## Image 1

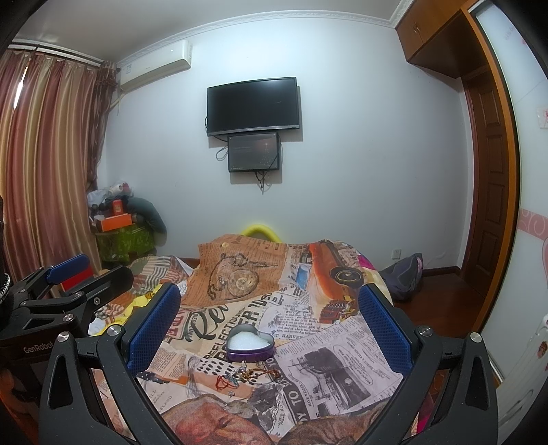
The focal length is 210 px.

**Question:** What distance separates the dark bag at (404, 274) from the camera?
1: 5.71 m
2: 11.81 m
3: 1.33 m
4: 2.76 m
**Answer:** 3

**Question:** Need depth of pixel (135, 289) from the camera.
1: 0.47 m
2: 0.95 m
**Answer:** 2

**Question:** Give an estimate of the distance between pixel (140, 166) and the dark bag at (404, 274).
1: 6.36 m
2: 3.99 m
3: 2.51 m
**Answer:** 3

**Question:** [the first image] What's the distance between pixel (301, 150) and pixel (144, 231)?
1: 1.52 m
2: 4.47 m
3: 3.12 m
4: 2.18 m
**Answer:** 1

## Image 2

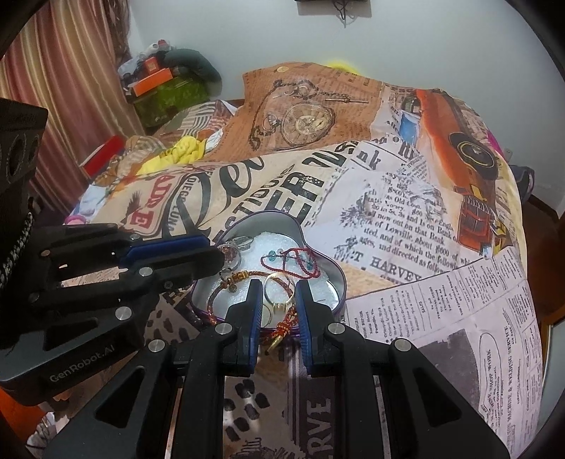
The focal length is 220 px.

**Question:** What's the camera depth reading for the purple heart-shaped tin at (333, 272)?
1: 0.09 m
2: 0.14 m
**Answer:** 2

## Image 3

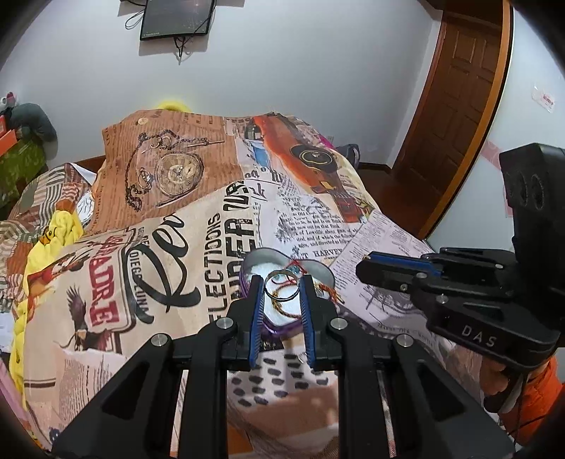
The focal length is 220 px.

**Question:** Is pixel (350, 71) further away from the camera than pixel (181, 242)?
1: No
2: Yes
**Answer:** 2

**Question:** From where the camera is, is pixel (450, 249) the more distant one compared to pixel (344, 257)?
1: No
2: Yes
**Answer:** 1

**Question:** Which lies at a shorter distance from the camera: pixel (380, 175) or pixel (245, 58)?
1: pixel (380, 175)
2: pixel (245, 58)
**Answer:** 2

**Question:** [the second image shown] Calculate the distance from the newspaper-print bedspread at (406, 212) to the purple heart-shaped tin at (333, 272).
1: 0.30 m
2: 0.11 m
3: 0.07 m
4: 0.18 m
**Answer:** 2

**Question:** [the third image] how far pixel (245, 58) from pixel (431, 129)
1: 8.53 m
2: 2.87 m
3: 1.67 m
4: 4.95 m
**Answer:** 3

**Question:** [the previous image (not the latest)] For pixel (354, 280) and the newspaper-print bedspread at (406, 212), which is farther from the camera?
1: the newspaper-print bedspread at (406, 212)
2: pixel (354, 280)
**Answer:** 1

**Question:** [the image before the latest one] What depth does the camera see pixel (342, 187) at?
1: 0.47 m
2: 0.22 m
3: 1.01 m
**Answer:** 2

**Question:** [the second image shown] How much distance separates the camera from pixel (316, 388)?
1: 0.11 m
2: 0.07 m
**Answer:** 1

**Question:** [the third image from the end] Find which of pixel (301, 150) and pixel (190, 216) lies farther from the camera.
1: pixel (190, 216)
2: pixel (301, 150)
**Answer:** 1

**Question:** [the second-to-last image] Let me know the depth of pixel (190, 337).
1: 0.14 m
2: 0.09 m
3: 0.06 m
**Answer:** 1

